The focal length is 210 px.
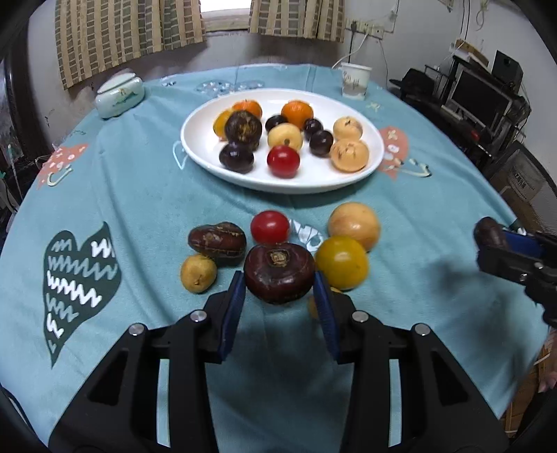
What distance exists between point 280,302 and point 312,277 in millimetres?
23

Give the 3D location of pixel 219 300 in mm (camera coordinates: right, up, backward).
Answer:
(-27, -36, -91)

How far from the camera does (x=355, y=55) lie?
0.898 metres

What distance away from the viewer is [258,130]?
0.228 metres

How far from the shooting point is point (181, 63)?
0.793 m

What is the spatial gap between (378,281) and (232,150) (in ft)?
0.590

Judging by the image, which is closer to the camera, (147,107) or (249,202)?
(249,202)

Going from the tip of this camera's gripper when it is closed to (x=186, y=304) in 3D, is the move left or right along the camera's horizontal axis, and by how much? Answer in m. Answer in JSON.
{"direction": "left", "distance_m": 0.067}

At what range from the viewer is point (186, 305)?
0.139 m

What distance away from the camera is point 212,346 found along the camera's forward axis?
6.5cm

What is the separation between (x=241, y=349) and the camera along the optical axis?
123 mm

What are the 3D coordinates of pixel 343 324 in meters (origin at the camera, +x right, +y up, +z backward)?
(0.026, -0.041, -0.075)

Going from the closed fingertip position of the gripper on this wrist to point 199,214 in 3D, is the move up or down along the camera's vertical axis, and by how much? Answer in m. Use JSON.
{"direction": "up", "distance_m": 0.041}

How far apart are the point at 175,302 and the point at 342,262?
0.124 metres

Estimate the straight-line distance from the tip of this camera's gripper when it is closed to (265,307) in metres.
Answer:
0.031

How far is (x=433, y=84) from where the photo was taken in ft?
2.622

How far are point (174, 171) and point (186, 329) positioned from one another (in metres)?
0.205

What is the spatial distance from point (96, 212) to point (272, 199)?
0.205 m

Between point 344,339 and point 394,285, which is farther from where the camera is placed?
point 394,285

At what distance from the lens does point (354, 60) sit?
3.024 ft

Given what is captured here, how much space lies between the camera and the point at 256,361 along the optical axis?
0.387 ft

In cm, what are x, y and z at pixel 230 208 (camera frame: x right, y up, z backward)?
(-4.4, 1.1, -19.6)

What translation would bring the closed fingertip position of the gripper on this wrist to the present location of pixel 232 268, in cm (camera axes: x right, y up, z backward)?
(-3.5, -0.2, -3.0)

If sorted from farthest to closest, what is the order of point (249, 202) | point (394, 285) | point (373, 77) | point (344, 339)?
1. point (373, 77)
2. point (249, 202)
3. point (394, 285)
4. point (344, 339)

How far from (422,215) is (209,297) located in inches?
8.98

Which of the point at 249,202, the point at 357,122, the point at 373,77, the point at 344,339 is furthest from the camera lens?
the point at 373,77

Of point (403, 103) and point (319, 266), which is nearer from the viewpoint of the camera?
point (319, 266)
